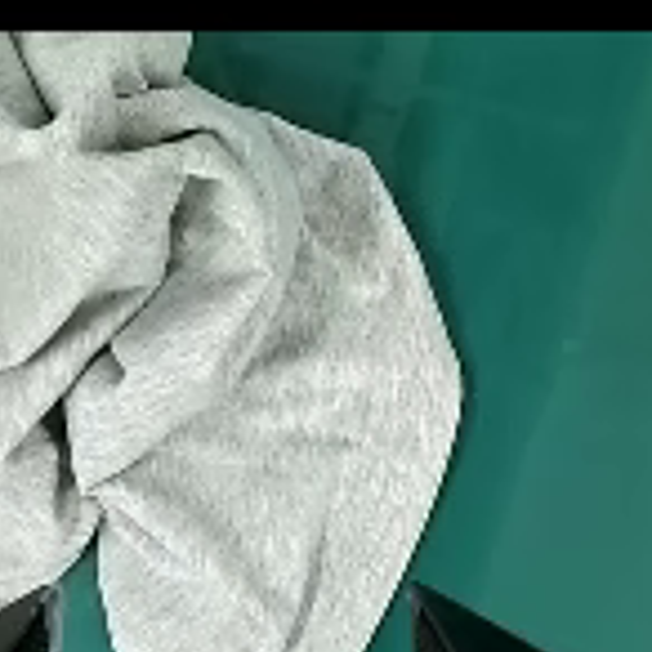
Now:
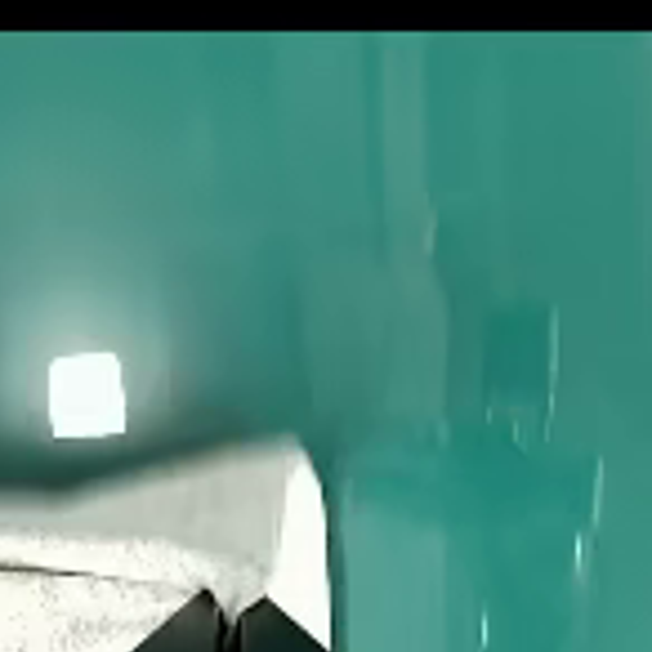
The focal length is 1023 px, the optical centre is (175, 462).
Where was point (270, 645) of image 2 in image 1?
on the gripper
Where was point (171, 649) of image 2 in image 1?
on the gripper
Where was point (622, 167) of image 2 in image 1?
out of view
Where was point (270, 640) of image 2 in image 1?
on the gripper
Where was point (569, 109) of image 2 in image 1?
out of view
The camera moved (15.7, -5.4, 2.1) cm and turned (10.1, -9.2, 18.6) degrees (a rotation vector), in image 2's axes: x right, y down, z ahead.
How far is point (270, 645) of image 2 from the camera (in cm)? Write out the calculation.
In image 1: it moves with the camera, so can't triangulate
Estimated depth: about 14.4 cm
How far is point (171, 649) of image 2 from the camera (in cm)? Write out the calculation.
In image 1: it moves with the camera, so can't triangulate
Estimated depth: about 14.0 cm
